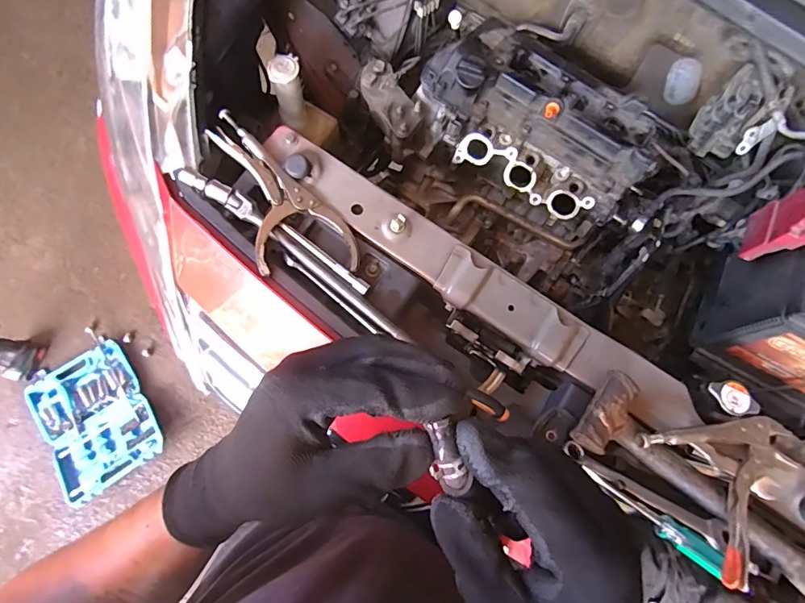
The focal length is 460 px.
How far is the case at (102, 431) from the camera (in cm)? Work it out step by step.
Edge pixels: (64, 363), (120, 479)
Actual size parallel to the image plane ≈ 36.5 cm
Size in pixels = √((120 − 64)² + (479 − 363)²) = 129 px
Distance = focal length × actual size ÷ size in pixels = 460 × 36.5 ÷ 129 = 130.2 cm
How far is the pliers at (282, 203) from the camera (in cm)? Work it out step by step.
Edge pixels: (205, 131), (357, 270)
Actual size parallel to the image plane ≈ 25.5 cm
Size in pixels = √((357 − 205)² + (270 − 131)²) = 206 px
Distance = focal length × actual size ÷ size in pixels = 460 × 25.5 ÷ 206 = 56.9 cm
